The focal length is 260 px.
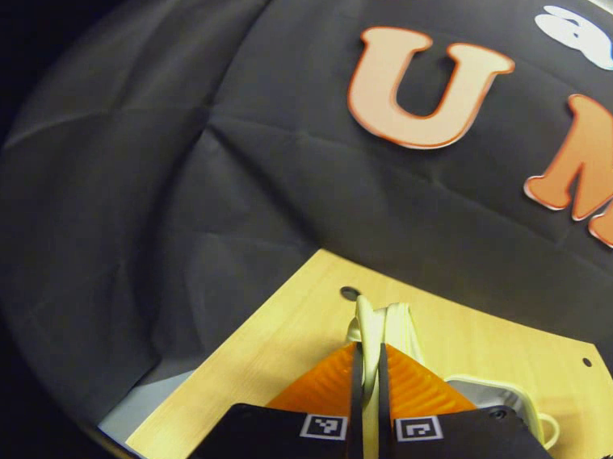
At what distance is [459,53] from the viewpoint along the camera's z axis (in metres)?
0.350

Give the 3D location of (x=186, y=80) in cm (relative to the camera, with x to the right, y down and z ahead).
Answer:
(-32.8, -40.7, 48.9)

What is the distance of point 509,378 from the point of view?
369 millimetres

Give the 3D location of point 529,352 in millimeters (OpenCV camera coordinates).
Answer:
(589, 399, 437)

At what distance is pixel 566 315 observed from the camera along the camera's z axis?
448mm

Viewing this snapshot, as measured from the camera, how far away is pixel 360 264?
2.376 ft

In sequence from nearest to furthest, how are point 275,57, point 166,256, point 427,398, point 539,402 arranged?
point 427,398
point 539,402
point 275,57
point 166,256

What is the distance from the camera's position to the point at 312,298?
56.5 centimetres

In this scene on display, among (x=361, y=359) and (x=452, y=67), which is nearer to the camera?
(x=361, y=359)

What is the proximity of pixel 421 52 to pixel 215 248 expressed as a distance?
2.672 feet

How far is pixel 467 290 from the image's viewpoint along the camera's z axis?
0.596m

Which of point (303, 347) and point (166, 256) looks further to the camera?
point (166, 256)

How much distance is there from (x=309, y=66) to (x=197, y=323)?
993mm

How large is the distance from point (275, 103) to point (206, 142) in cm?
23.0

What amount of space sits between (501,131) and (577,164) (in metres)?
0.208

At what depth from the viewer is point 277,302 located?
531 millimetres

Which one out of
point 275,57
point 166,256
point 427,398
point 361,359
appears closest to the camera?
point 427,398

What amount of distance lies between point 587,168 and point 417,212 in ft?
1.478

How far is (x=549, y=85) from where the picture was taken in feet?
0.893

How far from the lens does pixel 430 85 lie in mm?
420

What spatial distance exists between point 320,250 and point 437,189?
0.392 metres

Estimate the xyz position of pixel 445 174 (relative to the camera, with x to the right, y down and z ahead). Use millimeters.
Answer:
(297, -142, 495)

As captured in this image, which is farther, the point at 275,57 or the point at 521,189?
the point at 275,57
